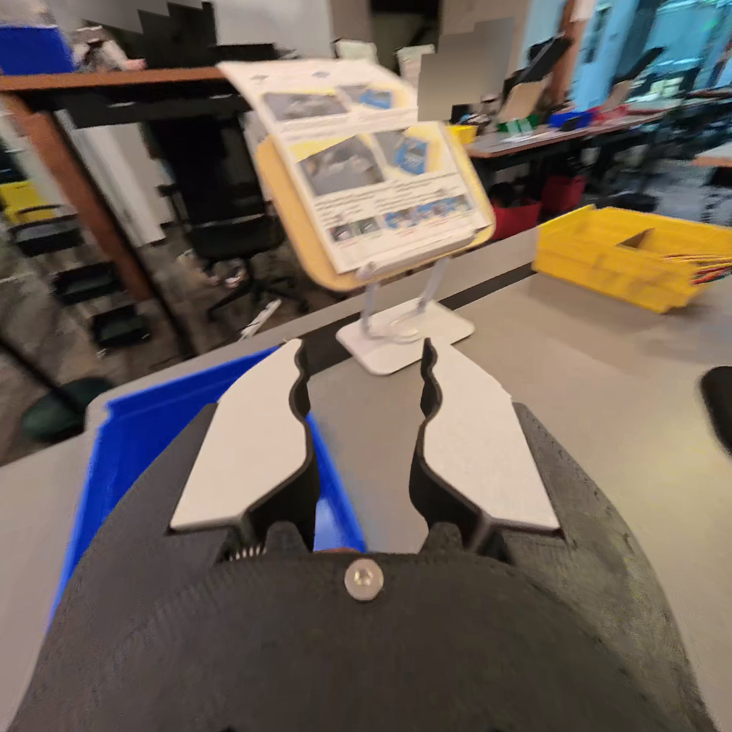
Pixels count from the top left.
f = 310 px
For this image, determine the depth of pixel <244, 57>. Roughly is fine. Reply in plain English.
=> From where the picture was taken, pixel <244, 57> is about 119 cm away.
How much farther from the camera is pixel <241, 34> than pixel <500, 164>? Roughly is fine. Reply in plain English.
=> From the viewpoint, pixel <241, 34> is farther than pixel <500, 164> by approximately 96 cm.
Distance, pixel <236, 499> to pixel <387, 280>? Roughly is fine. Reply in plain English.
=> As the crow flies, pixel <236, 499> to pixel <387, 280> is 231 cm.
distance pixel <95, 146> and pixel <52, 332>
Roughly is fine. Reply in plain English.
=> The 3D distance between pixel <95, 146> and pixel <52, 332> comes to 182 cm.
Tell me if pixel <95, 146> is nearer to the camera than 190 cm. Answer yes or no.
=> No.
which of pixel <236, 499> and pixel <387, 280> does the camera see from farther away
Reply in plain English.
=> Seen from the camera, of pixel <236, 499> and pixel <387, 280> the further one is pixel <387, 280>.
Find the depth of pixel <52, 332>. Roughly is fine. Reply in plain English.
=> From where the picture was taken, pixel <52, 332> is about 211 cm away.
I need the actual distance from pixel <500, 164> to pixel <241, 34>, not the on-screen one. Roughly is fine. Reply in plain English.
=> Measured point to point, pixel <500, 164> and pixel <241, 34> are 320 cm apart.
